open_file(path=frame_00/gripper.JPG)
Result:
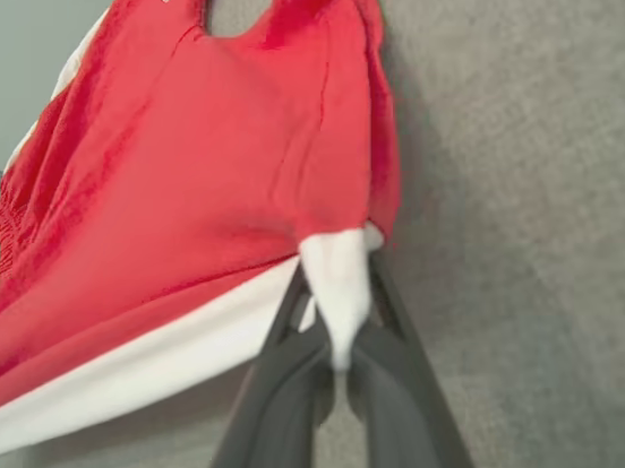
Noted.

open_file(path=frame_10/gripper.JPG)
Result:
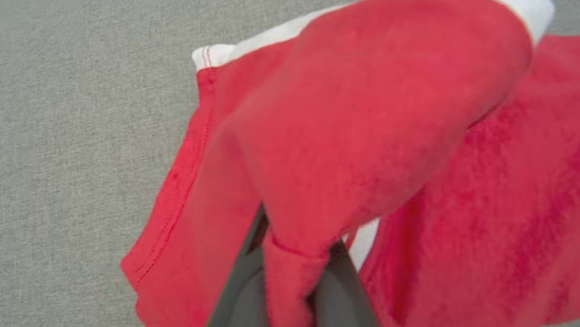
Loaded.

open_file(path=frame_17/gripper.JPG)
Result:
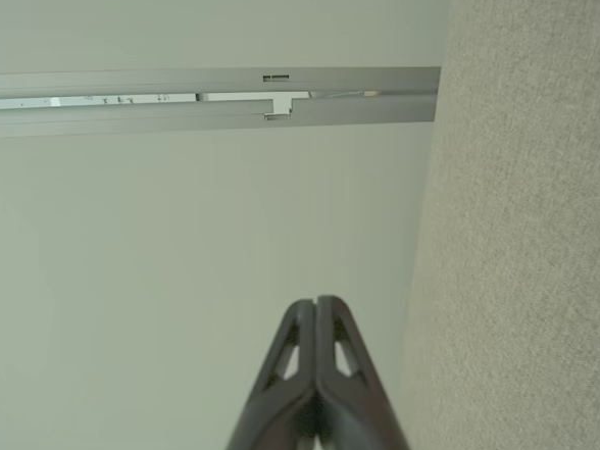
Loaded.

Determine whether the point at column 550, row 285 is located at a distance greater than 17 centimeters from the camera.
yep
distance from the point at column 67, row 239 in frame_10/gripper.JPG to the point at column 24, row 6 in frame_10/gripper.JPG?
21.7 centimeters
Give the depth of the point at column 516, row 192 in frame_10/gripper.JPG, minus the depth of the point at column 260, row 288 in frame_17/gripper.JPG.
-64.3 centimeters
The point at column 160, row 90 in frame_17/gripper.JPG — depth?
67.1 centimeters
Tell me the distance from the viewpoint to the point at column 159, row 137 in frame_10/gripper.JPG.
22.7 centimeters
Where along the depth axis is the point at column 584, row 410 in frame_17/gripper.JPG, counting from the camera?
19.5 centimeters
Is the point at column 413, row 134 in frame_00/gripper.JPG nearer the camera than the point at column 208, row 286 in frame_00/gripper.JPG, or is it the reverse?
the point at column 413, row 134 in frame_00/gripper.JPG
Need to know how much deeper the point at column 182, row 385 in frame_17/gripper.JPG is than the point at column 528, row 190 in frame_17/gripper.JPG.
66.1 centimeters
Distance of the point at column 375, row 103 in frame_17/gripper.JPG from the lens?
70.3 centimeters
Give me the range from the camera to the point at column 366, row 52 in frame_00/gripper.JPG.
14.8 centimeters
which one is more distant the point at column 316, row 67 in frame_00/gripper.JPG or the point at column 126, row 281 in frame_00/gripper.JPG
the point at column 126, row 281 in frame_00/gripper.JPG
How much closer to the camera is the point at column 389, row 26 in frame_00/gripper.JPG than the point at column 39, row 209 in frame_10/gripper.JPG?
6.6 centimeters
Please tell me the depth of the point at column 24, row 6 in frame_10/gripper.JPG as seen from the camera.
29.6 centimeters
